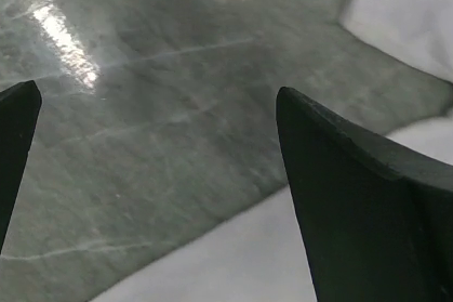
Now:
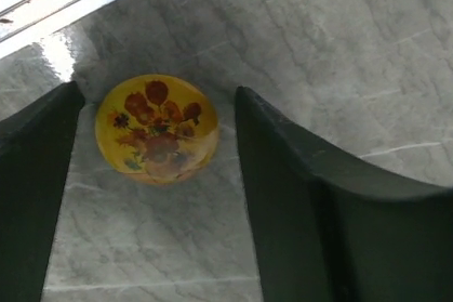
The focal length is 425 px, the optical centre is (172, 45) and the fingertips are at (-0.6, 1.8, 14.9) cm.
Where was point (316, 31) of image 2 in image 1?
out of view
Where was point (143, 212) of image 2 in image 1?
[116, 2]
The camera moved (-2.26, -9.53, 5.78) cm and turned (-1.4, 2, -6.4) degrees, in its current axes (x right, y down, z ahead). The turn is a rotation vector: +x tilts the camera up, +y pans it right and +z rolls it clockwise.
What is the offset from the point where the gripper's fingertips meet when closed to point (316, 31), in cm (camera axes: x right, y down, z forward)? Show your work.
Match in image 1: out of view, so can't triangulate
Depth by eye ≈ 14.9 cm
Right of the camera = (x - centre x) * depth / focal length = (316 - 172) * 14.9 / 425 = 5.0 cm
Down from the camera = (y - centre y) * depth / focal length = (31 - 45) * 14.9 / 425 = -0.5 cm
Offset = (right, down, depth) - fingertips = (5.0, -0.5, 14.9) - (-0.6, 1.8, 14.9) = (5.6, -2.3, 0.0) cm
Between the fingers? no
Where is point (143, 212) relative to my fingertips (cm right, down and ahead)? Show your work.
Match in image 1: (116, 2)
Lens distortion: small
Corrected for the turn = (116, 2) rotated by (1.4, -2, 6.4) degrees = (106, -16)
Disparity in y = -16 - 212 = -228 px
Pixels from centre = -16 - 45 = -61 px
Depth = (focal length * move down - pixels from centre * move ahead) / disparity = (425 * (-9.53) - (-61) * 5.78) / (-228) = (-4050.25 - (-352.58)) / (-228) = -3697.67 / (-228) = 16.2 cm
Right of the camera = (x - centre x) * depth / focal length = (143 - 172) * 16.2 / 425 = -1.1 cm
Down from the camera = (y - centre y) * depth / focal length = (212 - 45) * 16.2 / 425 = 6.4 cm
Offset = (right, down, depth) - fingertips = (-1.1, 6.4, 16.2) - (-0.6, 1.8, 14.9) = (-0.5, 4.6, 1.3) cm
Between the fingers? no
